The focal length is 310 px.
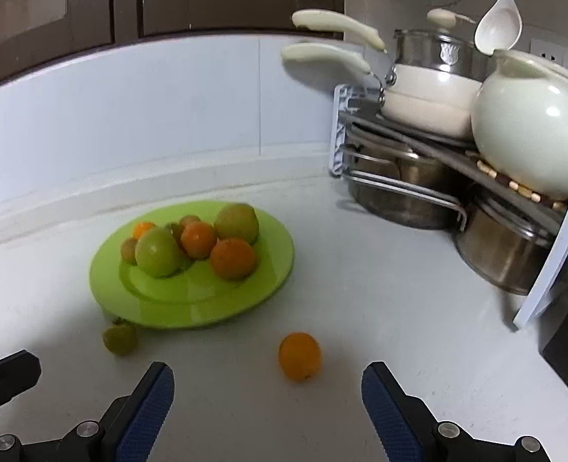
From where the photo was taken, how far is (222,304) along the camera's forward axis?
261mm

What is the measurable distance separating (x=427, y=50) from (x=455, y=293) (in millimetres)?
309

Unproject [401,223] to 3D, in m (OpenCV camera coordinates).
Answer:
(0.166, -0.015, 0.424)

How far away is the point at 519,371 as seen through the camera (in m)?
0.21

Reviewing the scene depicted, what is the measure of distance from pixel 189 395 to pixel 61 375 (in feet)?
0.40

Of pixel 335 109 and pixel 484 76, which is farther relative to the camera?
pixel 335 109

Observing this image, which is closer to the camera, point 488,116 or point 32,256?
point 488,116

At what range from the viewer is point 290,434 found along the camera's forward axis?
0.18 m

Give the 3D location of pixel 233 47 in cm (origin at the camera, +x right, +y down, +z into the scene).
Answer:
(-7.0, -28.0, 41.2)

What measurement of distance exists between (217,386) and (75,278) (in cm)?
22.7

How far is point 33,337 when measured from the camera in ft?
0.74

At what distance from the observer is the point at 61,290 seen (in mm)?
286

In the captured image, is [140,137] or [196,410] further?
[140,137]

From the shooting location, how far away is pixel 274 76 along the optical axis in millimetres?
457

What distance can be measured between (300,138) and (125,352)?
435 mm

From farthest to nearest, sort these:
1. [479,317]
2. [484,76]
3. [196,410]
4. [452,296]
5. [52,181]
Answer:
[52,181], [484,76], [452,296], [479,317], [196,410]

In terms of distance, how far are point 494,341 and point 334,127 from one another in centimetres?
39.4

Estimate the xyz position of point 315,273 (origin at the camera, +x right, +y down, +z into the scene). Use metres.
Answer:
(0.033, 0.044, 0.326)

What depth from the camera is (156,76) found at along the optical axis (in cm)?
39.2

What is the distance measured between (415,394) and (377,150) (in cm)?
30.0

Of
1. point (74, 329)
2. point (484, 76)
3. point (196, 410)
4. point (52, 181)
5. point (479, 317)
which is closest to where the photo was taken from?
point (196, 410)

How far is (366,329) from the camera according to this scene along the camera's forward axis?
0.26 metres

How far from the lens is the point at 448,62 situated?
0.33 metres
